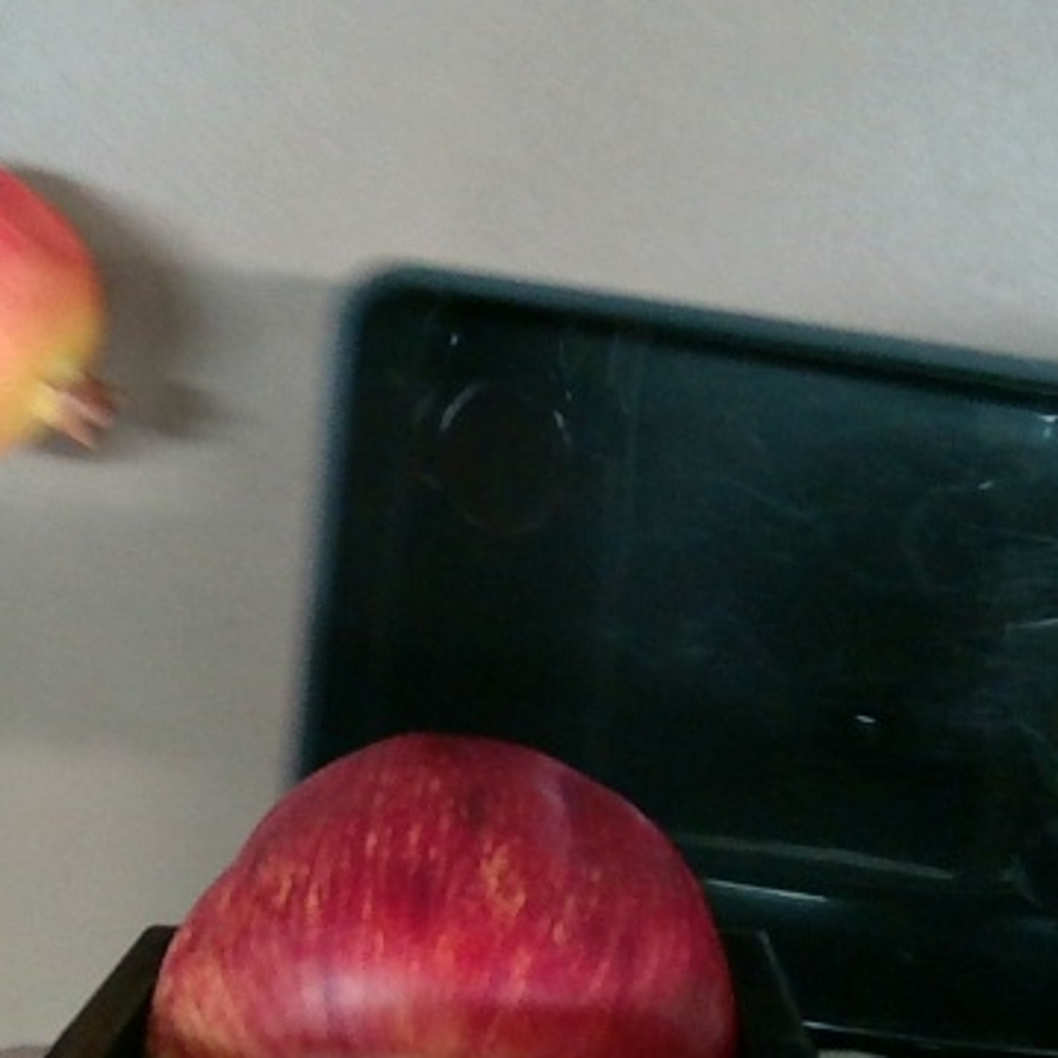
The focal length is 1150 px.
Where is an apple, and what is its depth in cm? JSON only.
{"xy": [440, 1047], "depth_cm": 11.4}
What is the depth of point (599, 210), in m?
0.308
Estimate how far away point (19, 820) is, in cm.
36.3
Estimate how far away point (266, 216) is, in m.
0.309
